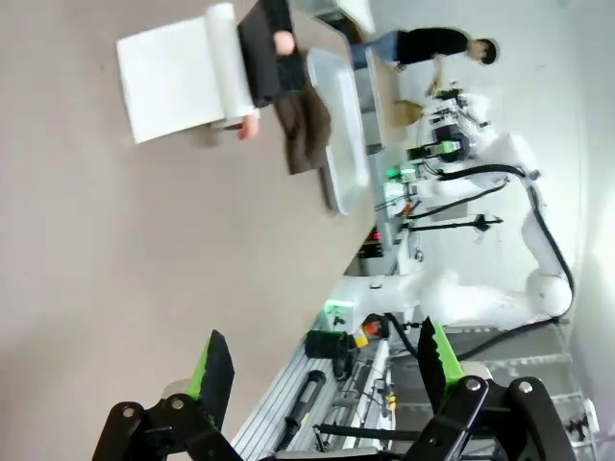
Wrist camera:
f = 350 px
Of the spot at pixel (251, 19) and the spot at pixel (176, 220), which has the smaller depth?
the spot at pixel (251, 19)

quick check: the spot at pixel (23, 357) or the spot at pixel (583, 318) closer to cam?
the spot at pixel (23, 357)

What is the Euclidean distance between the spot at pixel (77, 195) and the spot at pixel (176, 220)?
about 114 millimetres

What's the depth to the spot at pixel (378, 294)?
about 998 millimetres

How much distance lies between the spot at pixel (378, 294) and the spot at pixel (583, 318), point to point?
about 3822 millimetres

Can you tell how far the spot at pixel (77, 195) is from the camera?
about 223 millimetres

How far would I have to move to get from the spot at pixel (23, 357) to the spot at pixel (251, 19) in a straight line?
about 306 millimetres

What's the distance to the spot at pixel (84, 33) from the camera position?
about 207 millimetres

